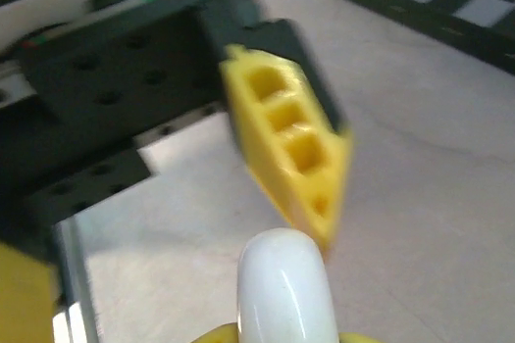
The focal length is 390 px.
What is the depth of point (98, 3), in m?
0.117
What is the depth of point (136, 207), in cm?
44.6
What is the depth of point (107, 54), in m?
0.114
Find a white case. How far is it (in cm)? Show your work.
Location: (285, 334)
Opposite edges: (238, 340), (337, 331)
Apparent size = √((337 - 238)² + (340 - 331)²) = 99 px
Actual size ≈ 1.9 cm
Depth = focal length · actual size / apparent size = 390 · 1.9 / 99 = 7.5 cm
